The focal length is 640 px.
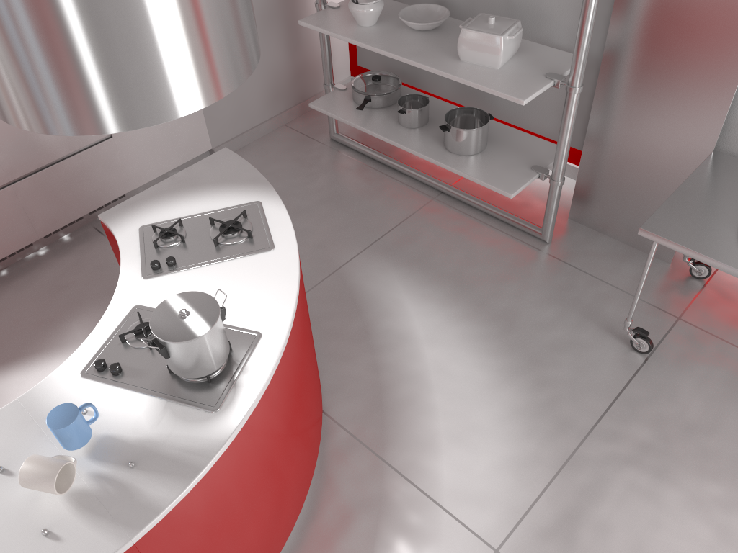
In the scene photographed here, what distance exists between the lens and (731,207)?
2.57 m

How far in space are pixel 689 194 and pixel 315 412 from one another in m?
1.77

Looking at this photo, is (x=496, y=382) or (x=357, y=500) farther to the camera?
(x=496, y=382)

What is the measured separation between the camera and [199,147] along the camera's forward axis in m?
4.12

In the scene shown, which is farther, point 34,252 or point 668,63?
point 34,252

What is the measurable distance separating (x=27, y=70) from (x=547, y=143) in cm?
278

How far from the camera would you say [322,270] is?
11.2 feet

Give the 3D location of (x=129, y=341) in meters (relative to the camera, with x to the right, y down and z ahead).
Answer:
(-0.72, 0.20, 1.92)

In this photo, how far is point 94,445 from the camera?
1683mm

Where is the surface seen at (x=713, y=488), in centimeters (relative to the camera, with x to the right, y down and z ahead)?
(131, 81, 244)

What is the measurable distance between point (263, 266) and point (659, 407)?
1.78 meters

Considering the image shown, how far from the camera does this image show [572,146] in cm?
345

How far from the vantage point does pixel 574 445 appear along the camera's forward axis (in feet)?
8.52

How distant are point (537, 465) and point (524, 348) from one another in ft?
1.97

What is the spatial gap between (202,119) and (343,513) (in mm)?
2653

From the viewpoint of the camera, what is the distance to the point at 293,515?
228 cm

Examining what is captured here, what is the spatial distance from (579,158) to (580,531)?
7.41ft

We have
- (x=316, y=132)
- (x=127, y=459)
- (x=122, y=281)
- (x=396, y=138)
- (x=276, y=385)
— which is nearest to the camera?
(x=127, y=459)

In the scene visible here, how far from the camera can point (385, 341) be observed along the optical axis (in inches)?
120

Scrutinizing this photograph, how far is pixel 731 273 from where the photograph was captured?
2342mm

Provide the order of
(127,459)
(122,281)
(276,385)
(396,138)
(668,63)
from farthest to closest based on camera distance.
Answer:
1. (396,138)
2. (668,63)
3. (122,281)
4. (276,385)
5. (127,459)

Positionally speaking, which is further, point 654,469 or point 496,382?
point 496,382

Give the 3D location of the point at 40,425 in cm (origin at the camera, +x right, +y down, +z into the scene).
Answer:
(-89, 41, 174)
